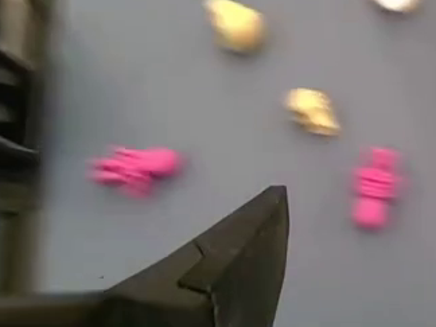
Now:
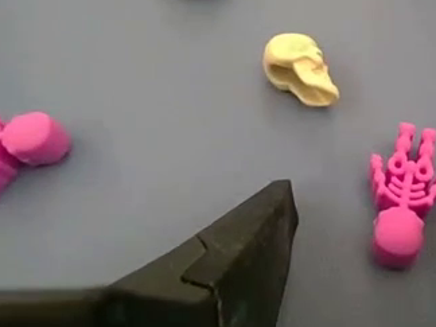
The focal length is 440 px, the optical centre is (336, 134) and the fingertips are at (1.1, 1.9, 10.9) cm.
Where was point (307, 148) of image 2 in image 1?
[318, 164]
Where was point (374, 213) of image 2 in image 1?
[357, 203]
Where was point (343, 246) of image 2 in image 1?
[340, 221]
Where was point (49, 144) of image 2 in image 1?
[172, 167]
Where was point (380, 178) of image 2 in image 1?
[361, 182]
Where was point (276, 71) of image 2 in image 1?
[297, 115]
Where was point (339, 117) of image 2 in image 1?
[339, 142]
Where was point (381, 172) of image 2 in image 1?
[361, 178]
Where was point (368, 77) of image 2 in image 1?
[356, 114]
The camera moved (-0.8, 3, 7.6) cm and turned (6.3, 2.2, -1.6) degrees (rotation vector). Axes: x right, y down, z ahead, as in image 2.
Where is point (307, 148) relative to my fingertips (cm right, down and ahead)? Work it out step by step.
Match in image 1: (318, 164)
Lens distortion: small
With the camera's turn undone = (318, 164) rotated by (-6.3, -2.2, 1.6) degrees = (299, 213)
Shift in y = 213 - 148 = 65 px
Pixels from centre = 213 - 134 = 79 px
Depth = (focal length · move down - pixels from centre · move ahead) / shift = (440 · 3 - 79 · 7.6) / 65 = (1320 - 600.4) / 65 = 719.6 / 65 = 11.1 cm
Right of the camera = (x - centre x) · depth / focal length = (307 - 336) · 11.1 / 440 = -0.7 cm
Down from the camera = (y - centre y) · depth / focal length = (148 - 134) · 11.1 / 440 = 0.4 cm
Offset = (right, down, depth) - fingertips = (-0.7, 0.4, 11.1) - (1.1, 1.9, 10.9) = (-1.8, -1.5, 0.2) cm
Between the fingers? maybe
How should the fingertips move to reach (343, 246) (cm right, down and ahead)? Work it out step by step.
Match in image 1: (340, 221)
Lens distortion: small
With the camera's turn undone = (340, 221) rotated by (-6.3, -2.2, 1.6) degrees = (320, 273)
Shift in y = 273 - 246 = 27 px
Pixels from centre = 273 - 134 = 139 px
Depth = (focal length · move down - pixels from centre · move ahead) / shift = (440 · 3 - 139 · 7.6) / 27 = (1320 - 1056.4) / 27 = 263.6 / 27 = 9.8 cm
Right of the camera = (x - centre x) · depth / focal length = (343 - 336) · 9.8 / 440 = 0.2 cm
Down from the camera = (y - centre y) · depth / focal length = (246 - 134) · 9.8 / 440 = 2.5 cm
Offset = (right, down, depth) - fingertips = (0.2, 2.5, 9.8) - (1.1, 1.9, 10.9) = (-0.9, 0.6, -1.1) cm
Between the fingers? yes
